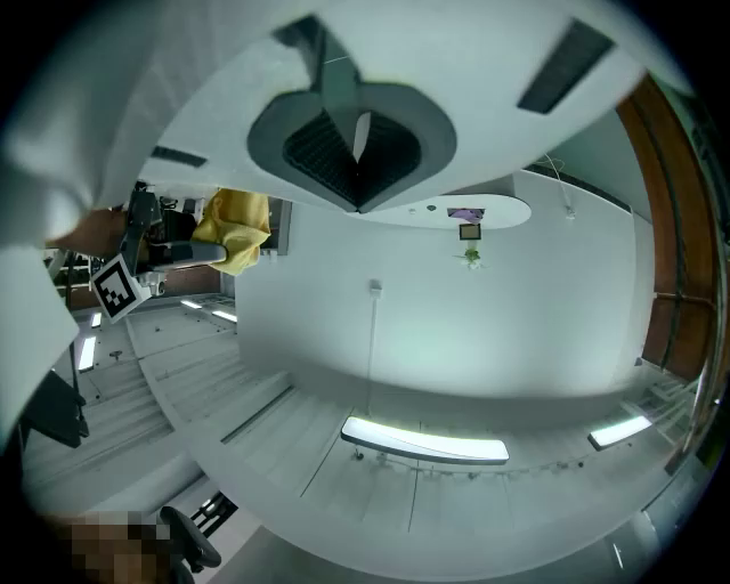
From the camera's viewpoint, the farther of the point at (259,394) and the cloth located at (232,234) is the point at (259,394).
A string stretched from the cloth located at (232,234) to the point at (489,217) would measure 123.1cm.
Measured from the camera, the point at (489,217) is 86.1cm away.
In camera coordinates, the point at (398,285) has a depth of 139.5cm.
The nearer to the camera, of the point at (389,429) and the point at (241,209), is the point at (241,209).
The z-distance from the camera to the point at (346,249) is 151.3cm.
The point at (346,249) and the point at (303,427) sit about 168.4cm from each other.
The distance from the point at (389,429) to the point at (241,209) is 137.7cm.
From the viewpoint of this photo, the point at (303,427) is 129.5cm away.
